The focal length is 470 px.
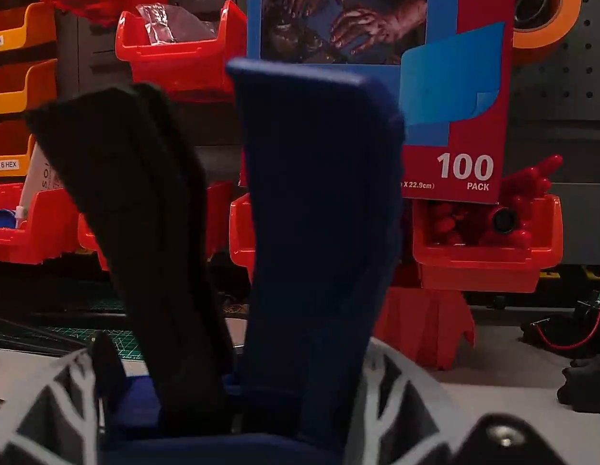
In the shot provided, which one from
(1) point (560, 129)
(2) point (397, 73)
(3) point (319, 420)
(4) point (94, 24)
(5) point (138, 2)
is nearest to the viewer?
(3) point (319, 420)

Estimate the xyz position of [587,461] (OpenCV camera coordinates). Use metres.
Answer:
(0.178, 0.139, 0.276)

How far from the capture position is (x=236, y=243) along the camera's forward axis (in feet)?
1.205

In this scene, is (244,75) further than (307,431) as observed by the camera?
No

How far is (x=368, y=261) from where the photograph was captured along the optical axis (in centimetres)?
8.2

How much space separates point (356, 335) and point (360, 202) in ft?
0.083

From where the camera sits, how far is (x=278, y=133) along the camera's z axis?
0.252 ft

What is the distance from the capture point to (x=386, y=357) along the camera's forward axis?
10.1cm

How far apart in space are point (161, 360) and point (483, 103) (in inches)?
11.30

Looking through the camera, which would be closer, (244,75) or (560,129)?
(244,75)

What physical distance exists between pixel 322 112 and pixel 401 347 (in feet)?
1.219

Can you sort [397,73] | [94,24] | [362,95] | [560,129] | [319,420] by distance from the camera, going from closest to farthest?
[362,95], [319,420], [397,73], [560,129], [94,24]

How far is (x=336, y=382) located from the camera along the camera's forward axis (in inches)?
3.60

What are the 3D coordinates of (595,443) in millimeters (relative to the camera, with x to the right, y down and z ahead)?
(194, 136, 295)

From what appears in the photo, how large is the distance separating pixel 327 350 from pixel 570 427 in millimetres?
313

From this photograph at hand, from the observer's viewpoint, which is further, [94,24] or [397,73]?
[94,24]

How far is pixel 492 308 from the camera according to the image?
599mm

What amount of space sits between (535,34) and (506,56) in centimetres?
16.7

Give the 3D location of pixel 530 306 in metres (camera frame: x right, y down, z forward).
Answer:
(0.288, 0.092, 0.596)

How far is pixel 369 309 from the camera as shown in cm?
8.6

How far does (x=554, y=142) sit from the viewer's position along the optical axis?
1.640 ft

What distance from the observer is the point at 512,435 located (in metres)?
0.080

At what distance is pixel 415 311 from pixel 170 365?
33.3cm
